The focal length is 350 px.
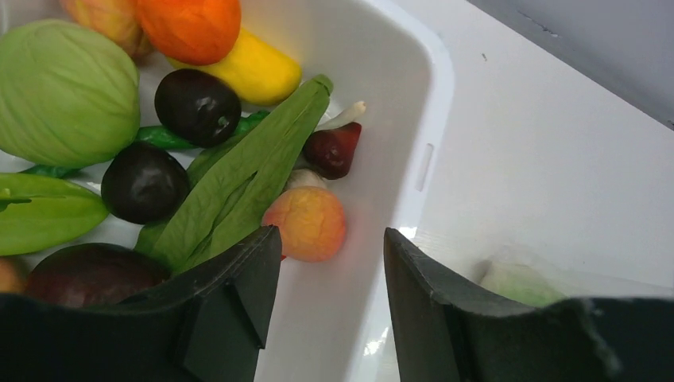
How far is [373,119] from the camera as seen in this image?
329mm

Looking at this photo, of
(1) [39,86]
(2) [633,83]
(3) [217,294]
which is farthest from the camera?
(2) [633,83]

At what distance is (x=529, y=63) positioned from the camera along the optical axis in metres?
0.55

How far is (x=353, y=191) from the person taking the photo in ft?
1.03

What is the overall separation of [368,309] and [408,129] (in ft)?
0.46

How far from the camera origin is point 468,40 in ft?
1.63

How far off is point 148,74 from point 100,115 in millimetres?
105

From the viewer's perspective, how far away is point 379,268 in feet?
0.78

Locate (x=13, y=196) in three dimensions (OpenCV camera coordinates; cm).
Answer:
(-22.0, 0.1, 22.9)

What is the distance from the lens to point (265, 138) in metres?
0.30

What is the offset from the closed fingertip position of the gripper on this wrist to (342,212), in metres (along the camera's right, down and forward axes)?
(0.006, -0.002, 0.135)

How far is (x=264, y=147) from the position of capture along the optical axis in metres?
0.30

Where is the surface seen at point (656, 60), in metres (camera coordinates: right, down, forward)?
(0.566, -0.242, 0.614)

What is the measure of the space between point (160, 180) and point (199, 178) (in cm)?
4.0

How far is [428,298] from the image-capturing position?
74 mm

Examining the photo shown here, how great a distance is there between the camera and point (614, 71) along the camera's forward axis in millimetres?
647

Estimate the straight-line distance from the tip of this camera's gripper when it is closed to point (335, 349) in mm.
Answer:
133

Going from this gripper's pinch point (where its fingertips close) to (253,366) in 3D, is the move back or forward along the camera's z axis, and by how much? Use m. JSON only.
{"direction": "back", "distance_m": 0.042}

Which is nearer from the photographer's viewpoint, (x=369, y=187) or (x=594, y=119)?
(x=369, y=187)

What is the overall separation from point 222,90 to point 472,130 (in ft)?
1.16

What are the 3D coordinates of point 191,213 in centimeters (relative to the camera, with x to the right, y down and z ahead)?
(-12.4, 1.5, 28.5)

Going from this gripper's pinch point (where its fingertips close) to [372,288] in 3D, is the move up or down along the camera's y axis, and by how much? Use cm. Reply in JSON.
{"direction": "down", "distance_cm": 4.7}

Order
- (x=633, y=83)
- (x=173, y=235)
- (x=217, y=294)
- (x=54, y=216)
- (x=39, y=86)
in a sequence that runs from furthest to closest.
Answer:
(x=633, y=83)
(x=173, y=235)
(x=54, y=216)
(x=39, y=86)
(x=217, y=294)

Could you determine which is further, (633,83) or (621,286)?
(633,83)

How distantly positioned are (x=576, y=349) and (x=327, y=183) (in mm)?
319

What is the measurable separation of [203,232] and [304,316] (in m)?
0.11
